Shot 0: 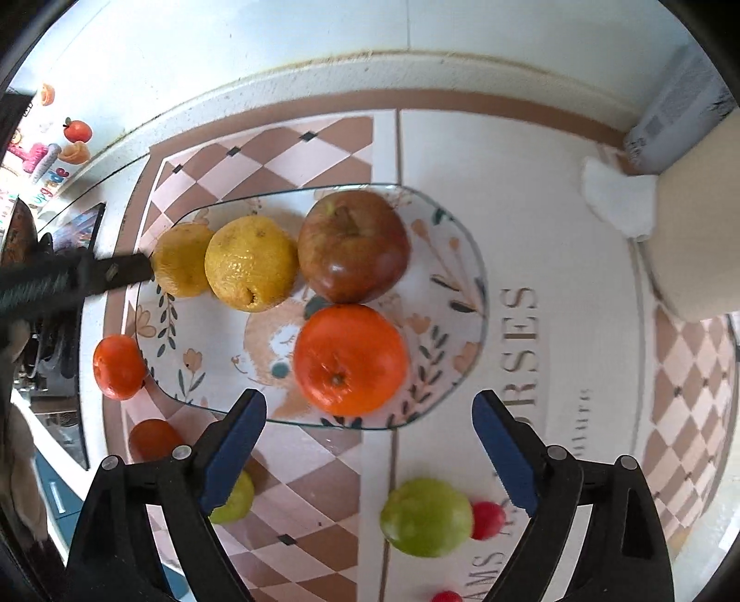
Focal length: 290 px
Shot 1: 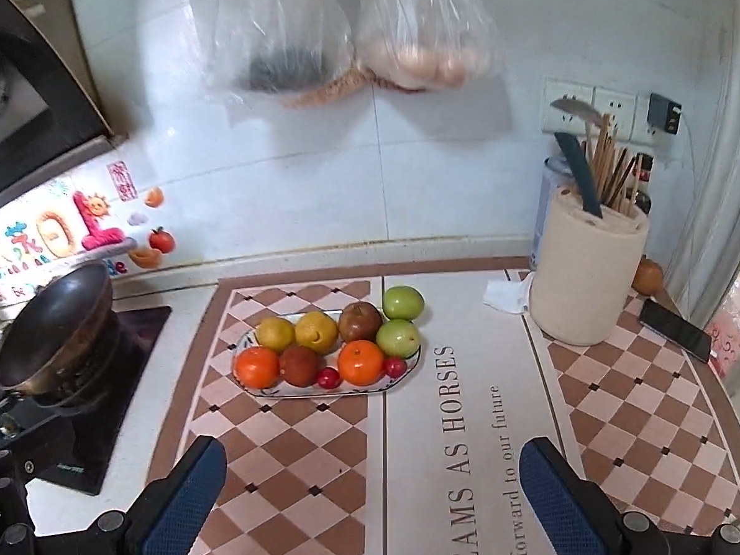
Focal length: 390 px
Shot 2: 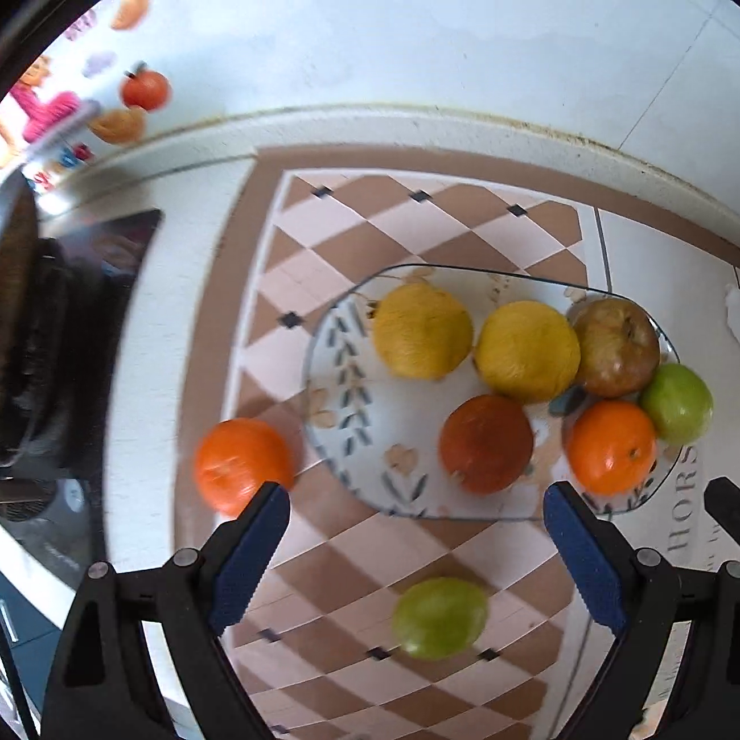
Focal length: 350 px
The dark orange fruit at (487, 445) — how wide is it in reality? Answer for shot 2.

About 2.1in across.

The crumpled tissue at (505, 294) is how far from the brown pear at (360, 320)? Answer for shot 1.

Just about 10.1in.

